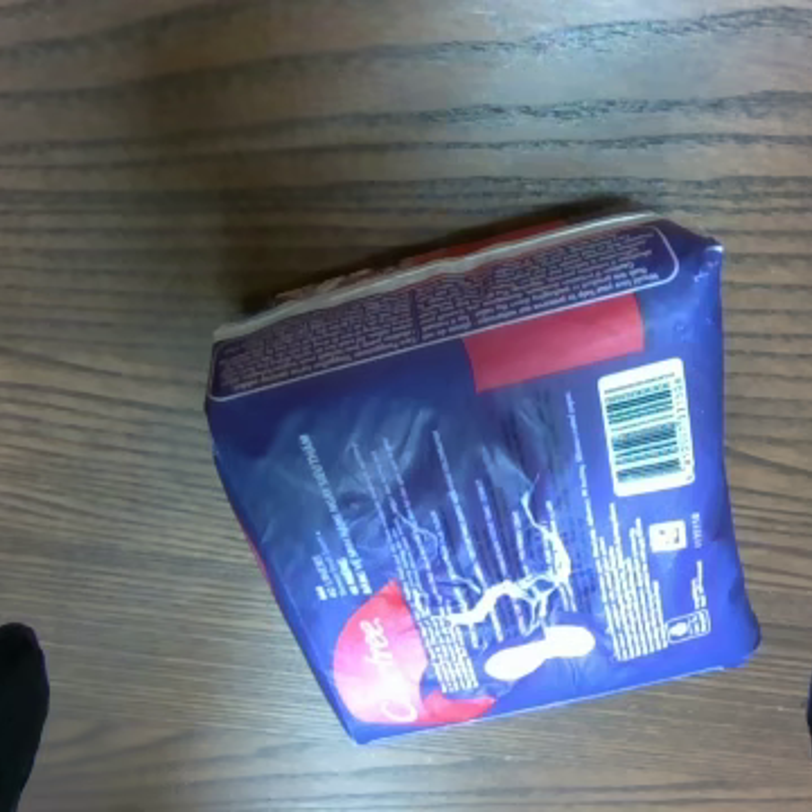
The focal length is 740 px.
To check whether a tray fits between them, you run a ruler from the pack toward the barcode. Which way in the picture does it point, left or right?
right
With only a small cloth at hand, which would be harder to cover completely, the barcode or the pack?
the pack
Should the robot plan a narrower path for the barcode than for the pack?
yes
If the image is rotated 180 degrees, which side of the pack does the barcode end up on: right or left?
left
